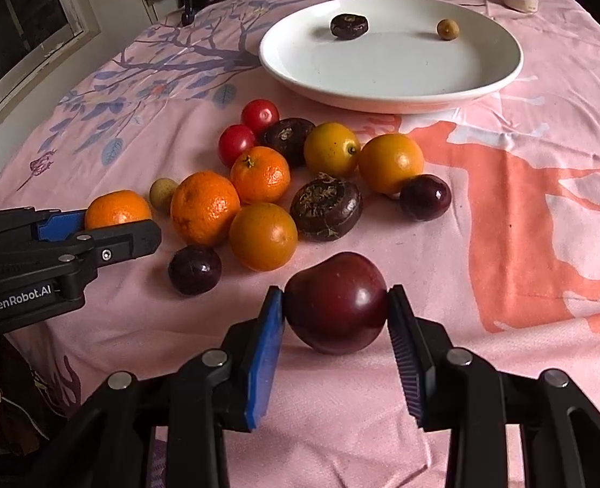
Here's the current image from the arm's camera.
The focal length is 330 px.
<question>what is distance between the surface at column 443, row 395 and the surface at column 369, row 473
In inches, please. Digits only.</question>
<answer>2.8</answer>
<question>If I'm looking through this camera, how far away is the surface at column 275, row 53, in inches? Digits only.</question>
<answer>11.1</answer>
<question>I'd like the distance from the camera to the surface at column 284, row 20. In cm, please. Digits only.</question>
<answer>30.7</answer>
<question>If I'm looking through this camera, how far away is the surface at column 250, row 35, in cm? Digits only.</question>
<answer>38.0</answer>
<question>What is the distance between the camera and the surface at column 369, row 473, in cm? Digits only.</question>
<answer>10.9</answer>
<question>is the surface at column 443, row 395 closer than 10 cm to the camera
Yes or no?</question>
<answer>Yes.</answer>
